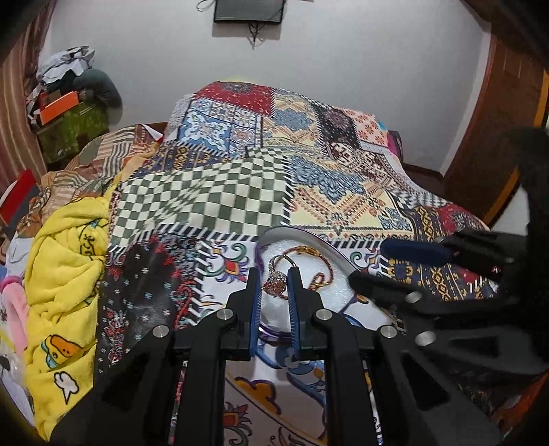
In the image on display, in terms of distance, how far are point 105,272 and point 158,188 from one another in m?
0.140

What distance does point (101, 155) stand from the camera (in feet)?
2.062

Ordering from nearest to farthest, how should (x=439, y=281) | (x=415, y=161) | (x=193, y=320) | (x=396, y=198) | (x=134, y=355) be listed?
(x=134, y=355) → (x=193, y=320) → (x=439, y=281) → (x=396, y=198) → (x=415, y=161)

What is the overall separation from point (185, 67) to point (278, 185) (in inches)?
52.49

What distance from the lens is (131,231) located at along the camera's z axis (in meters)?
0.225

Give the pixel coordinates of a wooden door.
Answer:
(497, 137)

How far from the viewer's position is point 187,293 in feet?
0.567

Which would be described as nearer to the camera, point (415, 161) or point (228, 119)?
point (228, 119)

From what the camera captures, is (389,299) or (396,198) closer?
(389,299)

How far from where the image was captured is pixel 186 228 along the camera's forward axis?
0.197 m

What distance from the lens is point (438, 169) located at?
1.735m

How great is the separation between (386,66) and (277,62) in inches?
31.18

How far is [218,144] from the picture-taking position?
0.446 m

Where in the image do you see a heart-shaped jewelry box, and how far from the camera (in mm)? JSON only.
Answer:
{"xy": [274, 234], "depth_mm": 192}

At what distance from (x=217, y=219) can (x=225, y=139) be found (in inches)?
13.07

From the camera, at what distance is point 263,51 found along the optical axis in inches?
39.15

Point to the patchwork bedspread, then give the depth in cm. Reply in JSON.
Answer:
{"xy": [240, 191], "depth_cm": 23.2}

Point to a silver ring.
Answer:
(276,285)

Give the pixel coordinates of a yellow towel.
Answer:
[65,260]

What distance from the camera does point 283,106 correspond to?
0.611 m

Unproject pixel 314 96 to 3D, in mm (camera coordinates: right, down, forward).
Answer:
(269, -854, 1254)

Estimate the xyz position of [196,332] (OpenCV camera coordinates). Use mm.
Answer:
(-29, 41, 67)
